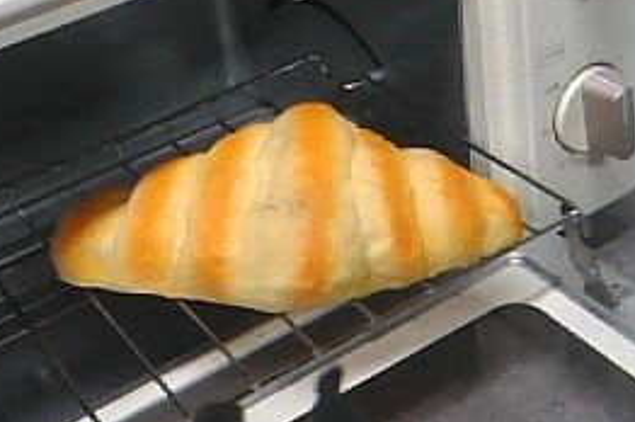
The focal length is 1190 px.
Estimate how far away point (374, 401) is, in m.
0.456
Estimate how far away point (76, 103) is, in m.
0.549
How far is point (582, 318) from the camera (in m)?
0.424
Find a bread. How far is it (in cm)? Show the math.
Position in the image: (304, 212)
Opposite edges: (56, 268), (461, 167)
Apparent size = sqrt((461 - 56)^2 + (268 - 167)^2) = 417 px
Real size ≈ 14.0 cm
Distance = focal length * real size / apparent size = 1190 * 14.0 / 417 = 40.0 cm
